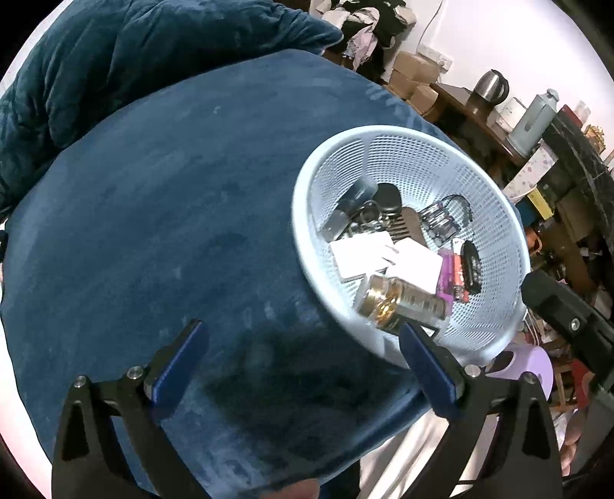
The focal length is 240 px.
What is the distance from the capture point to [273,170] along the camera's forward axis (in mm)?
288

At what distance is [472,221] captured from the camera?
0.248 metres

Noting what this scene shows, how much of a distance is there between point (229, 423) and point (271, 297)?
0.128 metres

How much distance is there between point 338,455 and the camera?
163 mm

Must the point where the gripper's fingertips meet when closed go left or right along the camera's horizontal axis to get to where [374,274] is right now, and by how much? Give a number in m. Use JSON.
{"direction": "right", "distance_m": 0.059}

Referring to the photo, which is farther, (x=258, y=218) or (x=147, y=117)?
(x=147, y=117)

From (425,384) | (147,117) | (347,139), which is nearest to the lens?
(425,384)

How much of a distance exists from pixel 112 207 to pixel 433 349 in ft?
1.306

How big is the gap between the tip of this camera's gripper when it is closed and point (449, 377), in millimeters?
84

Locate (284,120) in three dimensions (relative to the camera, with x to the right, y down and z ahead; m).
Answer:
(-0.035, -0.225, 0.345)

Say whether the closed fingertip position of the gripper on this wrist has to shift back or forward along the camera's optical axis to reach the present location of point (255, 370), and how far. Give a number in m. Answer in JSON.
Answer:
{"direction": "forward", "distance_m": 0.057}

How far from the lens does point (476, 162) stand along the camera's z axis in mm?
875

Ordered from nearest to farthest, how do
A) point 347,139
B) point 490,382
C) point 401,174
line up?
point 490,382 → point 347,139 → point 401,174

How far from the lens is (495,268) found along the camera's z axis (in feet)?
0.694

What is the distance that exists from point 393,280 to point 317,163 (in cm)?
12.1

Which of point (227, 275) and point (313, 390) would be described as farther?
point (227, 275)

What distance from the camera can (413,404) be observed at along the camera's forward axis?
18.5 cm

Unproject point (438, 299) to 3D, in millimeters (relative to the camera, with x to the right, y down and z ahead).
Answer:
(116, 38, 182)

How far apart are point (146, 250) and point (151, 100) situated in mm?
456

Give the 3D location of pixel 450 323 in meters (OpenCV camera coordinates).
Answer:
(0.154, 0.071, 0.211)

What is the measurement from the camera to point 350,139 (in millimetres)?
219

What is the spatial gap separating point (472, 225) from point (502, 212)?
48mm

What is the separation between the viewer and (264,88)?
15.95 inches

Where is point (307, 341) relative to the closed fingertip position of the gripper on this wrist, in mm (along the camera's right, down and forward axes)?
(2, 41, 71)

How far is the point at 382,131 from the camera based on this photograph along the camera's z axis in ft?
0.751

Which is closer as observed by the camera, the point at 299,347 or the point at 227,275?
the point at 299,347

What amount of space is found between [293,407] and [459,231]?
27.4 cm
